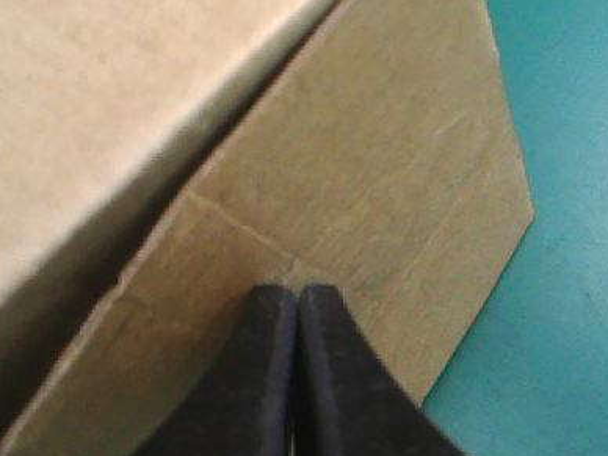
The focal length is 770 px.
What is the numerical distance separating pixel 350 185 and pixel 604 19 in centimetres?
17.1

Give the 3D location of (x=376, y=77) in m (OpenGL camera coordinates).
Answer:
(0.011, 0.022, -0.114)

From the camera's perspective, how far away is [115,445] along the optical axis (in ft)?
0.378

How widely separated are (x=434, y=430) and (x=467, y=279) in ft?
0.479

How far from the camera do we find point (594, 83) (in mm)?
255

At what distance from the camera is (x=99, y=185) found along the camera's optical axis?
8.6 centimetres

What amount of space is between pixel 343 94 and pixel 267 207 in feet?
0.064

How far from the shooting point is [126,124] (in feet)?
0.290

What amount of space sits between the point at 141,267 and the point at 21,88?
27mm

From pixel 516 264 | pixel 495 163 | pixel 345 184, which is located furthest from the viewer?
pixel 516 264

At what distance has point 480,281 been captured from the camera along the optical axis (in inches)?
9.43

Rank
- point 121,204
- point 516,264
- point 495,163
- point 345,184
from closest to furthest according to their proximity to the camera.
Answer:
point 121,204 < point 345,184 < point 495,163 < point 516,264

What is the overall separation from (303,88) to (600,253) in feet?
0.586

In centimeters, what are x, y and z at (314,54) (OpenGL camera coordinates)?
(0.1, 2.2, -9.7)

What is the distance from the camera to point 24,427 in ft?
0.312

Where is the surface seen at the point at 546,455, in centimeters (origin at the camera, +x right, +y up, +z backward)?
(7.4, -6.9, -25.0)

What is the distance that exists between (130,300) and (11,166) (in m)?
0.022

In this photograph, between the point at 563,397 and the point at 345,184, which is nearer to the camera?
the point at 345,184

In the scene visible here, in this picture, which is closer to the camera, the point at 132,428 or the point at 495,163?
the point at 132,428

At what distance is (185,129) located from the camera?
0.089 metres

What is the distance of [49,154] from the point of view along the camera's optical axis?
0.089m

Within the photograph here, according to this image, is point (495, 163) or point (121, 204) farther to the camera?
point (495, 163)

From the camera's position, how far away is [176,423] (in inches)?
3.25
